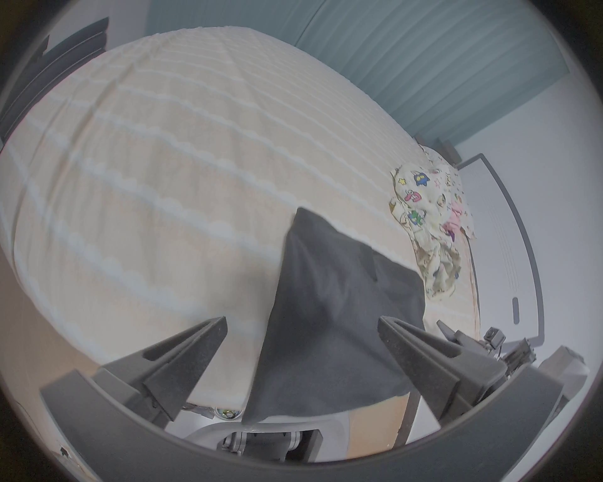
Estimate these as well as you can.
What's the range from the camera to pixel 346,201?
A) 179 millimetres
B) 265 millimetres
B
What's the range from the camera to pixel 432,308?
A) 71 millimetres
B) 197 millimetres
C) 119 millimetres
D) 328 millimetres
D
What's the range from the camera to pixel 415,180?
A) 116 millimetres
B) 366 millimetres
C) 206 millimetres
B
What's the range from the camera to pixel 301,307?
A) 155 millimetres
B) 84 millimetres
A
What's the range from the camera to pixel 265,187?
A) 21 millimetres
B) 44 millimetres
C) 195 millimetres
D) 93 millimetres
C
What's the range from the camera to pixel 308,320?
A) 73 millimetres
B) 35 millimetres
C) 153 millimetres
C
